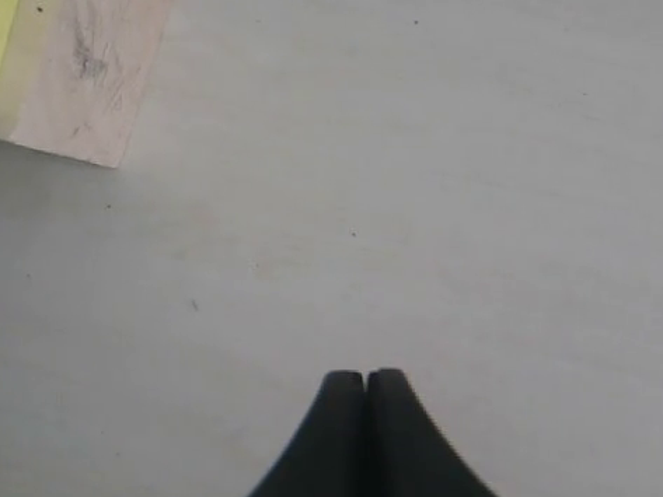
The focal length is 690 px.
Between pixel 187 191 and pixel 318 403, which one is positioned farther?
pixel 187 191

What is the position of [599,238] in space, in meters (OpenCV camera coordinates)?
(0.102, -0.004, 0.260)

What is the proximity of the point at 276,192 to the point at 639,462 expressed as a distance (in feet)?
0.563

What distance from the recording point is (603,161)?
0.259 meters

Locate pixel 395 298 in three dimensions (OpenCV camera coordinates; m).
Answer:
(0.025, 0.019, 0.266)

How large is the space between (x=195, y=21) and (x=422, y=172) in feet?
0.347

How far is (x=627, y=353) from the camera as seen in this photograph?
0.853ft

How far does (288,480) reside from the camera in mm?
82

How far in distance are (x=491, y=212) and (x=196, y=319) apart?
12.1cm

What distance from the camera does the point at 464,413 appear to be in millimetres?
265

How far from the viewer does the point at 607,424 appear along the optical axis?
0.261 meters

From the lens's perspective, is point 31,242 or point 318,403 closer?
point 318,403

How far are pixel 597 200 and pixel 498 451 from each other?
10.3cm

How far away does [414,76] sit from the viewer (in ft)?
0.864

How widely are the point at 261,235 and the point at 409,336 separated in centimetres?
6.9

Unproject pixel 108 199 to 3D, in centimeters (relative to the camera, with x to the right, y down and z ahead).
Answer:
(-8.7, -1.9, 27.3)

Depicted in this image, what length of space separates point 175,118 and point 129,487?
0.145m

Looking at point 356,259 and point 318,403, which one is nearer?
point 318,403

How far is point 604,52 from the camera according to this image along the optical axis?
25.8cm

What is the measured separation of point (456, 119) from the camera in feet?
0.862

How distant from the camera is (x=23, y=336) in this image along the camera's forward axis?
0.277m
